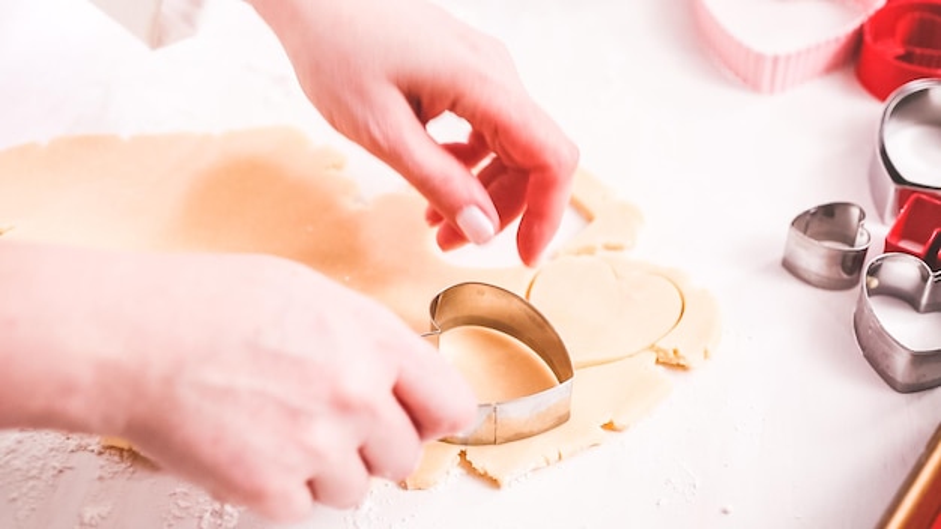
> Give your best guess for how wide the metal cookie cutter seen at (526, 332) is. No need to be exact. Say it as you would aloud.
seven centimetres
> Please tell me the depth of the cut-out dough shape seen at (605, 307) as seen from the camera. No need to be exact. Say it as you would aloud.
seventy centimetres
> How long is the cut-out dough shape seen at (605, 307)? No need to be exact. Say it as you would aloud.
seven centimetres
